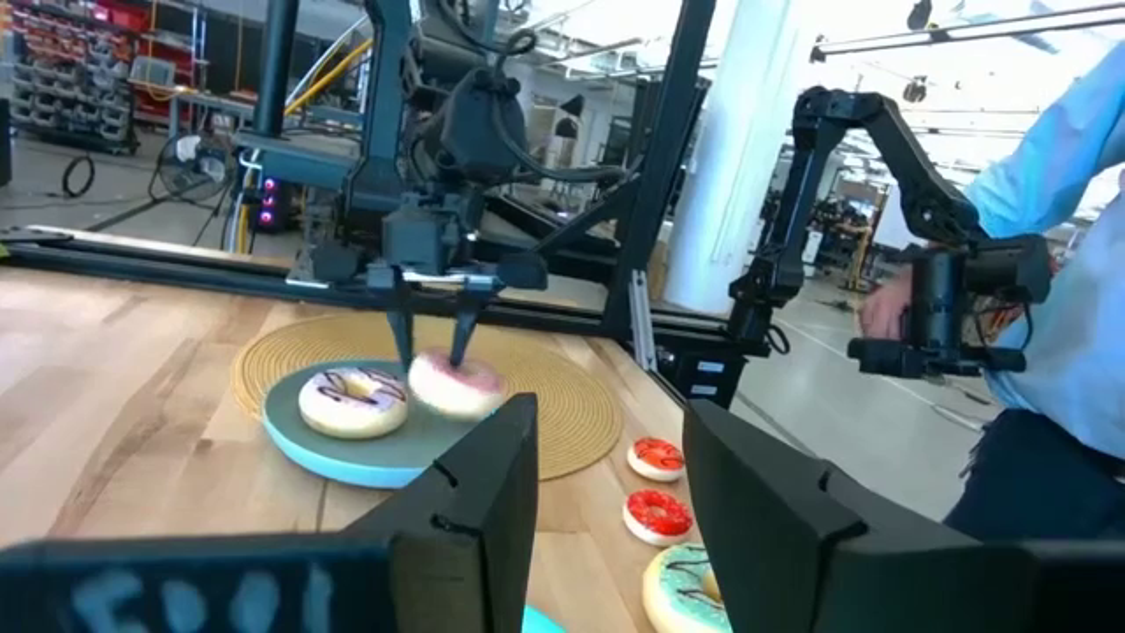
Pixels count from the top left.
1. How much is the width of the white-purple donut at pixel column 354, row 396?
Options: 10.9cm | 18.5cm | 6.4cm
6.4cm
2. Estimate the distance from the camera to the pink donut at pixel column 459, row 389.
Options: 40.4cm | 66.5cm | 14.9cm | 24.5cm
40.4cm
